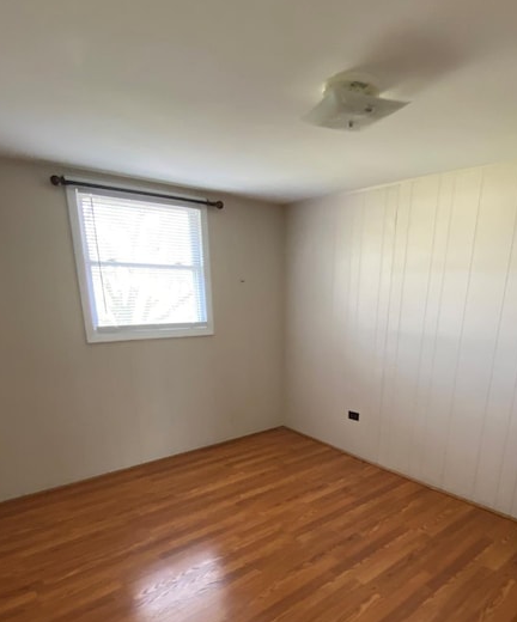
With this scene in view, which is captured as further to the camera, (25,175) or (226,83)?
(25,175)

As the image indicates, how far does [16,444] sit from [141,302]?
1.33 metres

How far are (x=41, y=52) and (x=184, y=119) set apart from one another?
0.59 m

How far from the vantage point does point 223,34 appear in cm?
131

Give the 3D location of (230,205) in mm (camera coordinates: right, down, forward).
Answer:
(-217, -892, 3592)

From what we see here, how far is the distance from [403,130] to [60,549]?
292 centimetres

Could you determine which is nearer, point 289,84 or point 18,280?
point 289,84

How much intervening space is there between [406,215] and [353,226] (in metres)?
0.49

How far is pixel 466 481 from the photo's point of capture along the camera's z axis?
7.90 ft

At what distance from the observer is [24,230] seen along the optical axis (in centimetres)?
277

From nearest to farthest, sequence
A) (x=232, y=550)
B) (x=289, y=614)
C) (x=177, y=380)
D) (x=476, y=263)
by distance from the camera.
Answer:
(x=289, y=614)
(x=232, y=550)
(x=476, y=263)
(x=177, y=380)

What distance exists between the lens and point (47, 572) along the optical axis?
196 centimetres

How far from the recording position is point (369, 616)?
59.5 inches

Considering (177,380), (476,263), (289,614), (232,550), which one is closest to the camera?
(289,614)

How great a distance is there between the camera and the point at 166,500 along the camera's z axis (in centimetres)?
262

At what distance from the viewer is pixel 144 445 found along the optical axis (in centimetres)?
321

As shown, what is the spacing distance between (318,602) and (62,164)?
120 inches

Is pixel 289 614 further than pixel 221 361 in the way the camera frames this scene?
No

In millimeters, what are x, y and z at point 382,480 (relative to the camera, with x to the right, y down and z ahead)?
(999, 1369, 2766)

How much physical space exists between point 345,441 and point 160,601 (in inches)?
81.8

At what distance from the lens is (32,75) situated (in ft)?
5.35

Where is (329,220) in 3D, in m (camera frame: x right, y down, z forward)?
(0.65, -0.76, 3.42)

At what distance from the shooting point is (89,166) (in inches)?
113
